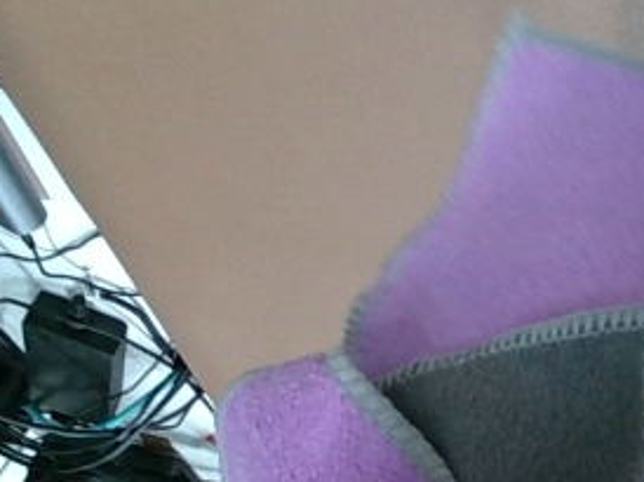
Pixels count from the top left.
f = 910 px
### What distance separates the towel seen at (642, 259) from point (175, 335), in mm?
620 mm

